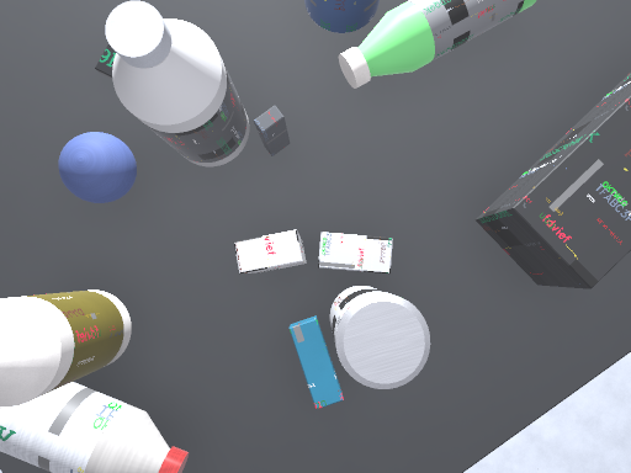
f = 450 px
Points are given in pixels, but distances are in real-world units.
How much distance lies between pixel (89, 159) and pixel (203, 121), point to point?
10.7 cm

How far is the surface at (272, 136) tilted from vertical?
0°

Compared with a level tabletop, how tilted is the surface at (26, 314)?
57°

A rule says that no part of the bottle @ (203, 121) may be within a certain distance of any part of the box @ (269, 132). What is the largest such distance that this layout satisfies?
1.6 cm

